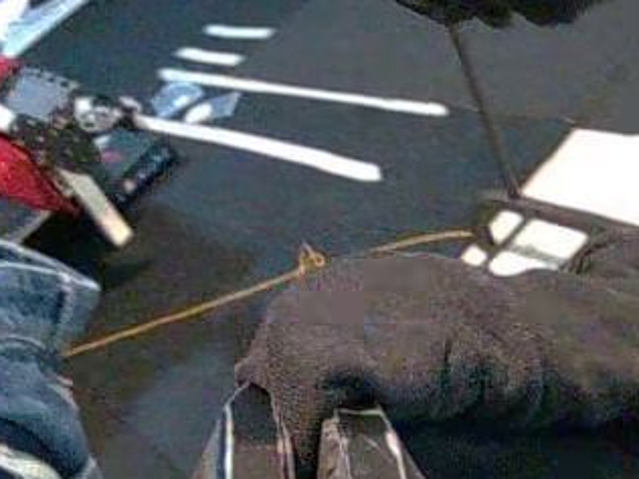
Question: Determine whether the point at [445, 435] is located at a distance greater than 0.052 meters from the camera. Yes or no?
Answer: Yes.

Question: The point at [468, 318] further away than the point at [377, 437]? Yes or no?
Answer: Yes.

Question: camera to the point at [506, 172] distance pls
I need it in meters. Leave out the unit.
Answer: 1.155

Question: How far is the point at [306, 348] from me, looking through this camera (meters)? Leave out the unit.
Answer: 0.099

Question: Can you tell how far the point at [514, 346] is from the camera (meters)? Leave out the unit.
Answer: 0.116

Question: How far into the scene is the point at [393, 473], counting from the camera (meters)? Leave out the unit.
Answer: 0.083

